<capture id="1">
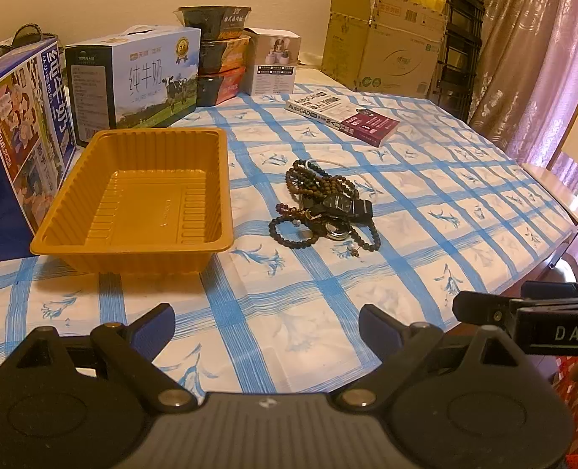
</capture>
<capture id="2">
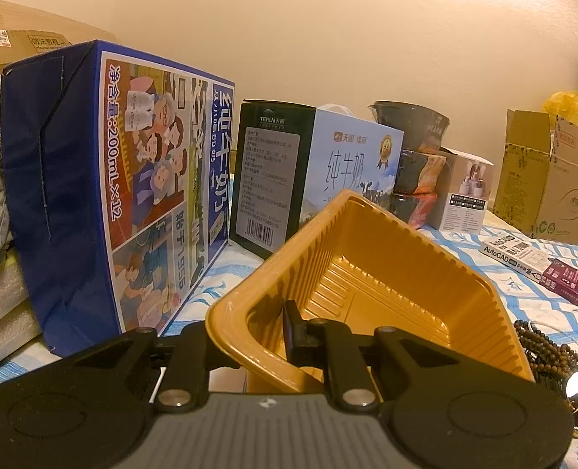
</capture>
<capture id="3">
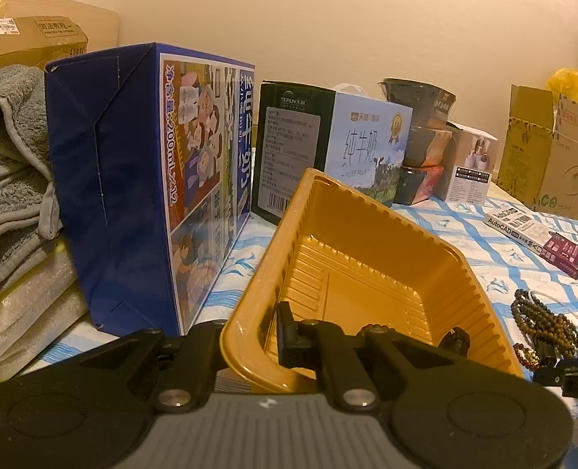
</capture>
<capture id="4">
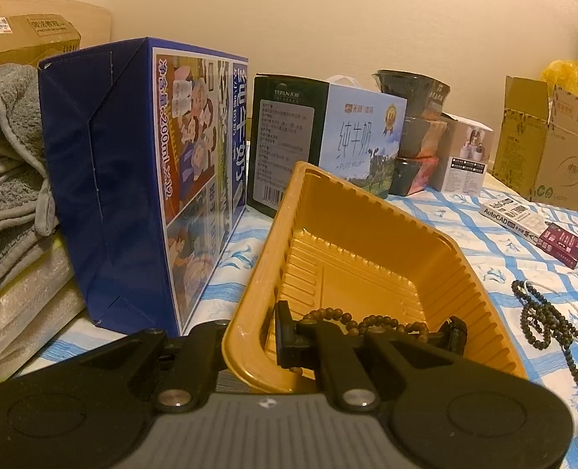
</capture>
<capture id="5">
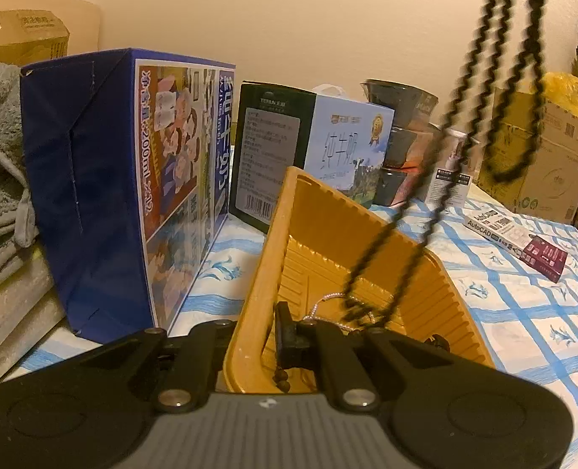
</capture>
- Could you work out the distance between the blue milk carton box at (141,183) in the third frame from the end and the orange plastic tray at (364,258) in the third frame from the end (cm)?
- About 24.7 cm.
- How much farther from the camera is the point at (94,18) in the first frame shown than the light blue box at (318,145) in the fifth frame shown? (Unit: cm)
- 46.4 cm.
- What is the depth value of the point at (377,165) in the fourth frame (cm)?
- About 50.5 cm.
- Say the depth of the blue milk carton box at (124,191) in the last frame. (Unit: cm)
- About 15.9 cm.
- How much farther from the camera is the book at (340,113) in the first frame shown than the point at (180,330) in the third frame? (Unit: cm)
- 51.2 cm.
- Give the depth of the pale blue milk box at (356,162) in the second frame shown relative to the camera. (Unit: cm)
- About 41.2 cm.
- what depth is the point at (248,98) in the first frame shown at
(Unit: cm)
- About 76.1 cm.
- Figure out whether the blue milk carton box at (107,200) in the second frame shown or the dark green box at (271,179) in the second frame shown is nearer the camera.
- The blue milk carton box.
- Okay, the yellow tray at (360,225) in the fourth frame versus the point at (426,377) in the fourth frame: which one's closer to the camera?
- The point at (426,377) in the fourth frame.
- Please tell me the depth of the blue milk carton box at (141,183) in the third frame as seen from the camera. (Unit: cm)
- About 16.8 cm.
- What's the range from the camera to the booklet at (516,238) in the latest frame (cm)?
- About 55.1 cm.
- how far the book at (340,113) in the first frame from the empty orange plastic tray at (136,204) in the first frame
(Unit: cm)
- About 54.3 cm.
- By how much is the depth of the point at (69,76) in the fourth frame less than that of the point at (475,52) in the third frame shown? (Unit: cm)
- 87.9 cm.
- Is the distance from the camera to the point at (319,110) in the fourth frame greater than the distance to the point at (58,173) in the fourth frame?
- Yes.
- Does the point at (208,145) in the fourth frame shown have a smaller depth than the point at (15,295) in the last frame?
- No.
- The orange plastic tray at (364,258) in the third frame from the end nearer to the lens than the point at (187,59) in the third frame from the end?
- No.
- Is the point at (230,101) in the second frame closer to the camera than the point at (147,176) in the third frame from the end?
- No.
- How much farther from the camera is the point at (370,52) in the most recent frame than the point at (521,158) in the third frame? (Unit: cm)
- 21.8 cm.
